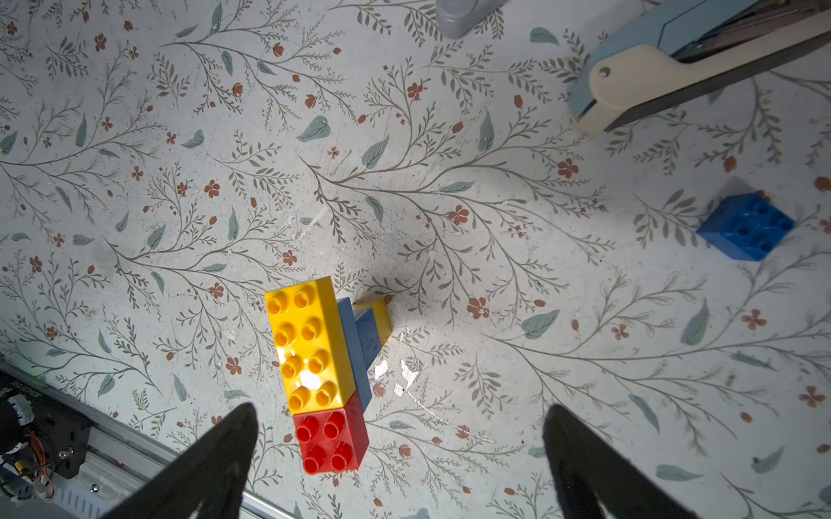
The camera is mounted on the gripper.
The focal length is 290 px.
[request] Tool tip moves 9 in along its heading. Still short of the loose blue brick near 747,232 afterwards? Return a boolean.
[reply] false
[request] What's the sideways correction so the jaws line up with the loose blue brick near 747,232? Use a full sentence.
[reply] The left/right displacement of the loose blue brick near 747,232 relative to the tool tip is 9.0 in to the right.
